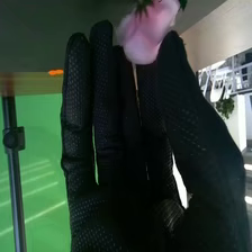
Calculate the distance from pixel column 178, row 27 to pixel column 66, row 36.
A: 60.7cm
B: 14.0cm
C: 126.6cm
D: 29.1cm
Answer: B
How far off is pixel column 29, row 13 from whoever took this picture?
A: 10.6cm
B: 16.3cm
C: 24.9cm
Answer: A
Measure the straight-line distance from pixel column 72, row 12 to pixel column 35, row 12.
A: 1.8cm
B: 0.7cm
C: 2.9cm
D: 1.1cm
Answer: C
